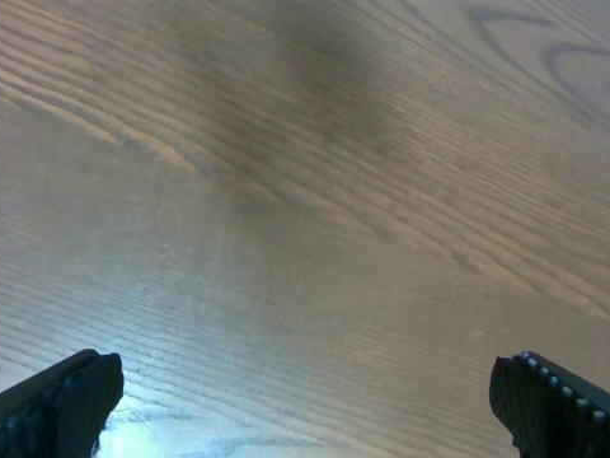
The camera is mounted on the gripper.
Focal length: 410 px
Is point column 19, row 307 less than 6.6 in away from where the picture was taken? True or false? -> False
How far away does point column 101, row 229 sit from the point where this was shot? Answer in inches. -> Approximately 12.5 in
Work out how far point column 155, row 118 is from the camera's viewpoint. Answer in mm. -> Approximately 333 mm
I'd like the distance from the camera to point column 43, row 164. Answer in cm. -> Approximately 31.1 cm
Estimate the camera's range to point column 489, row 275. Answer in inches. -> Approximately 15.4 in
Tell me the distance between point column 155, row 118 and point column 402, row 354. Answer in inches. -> Approximately 11.4 in
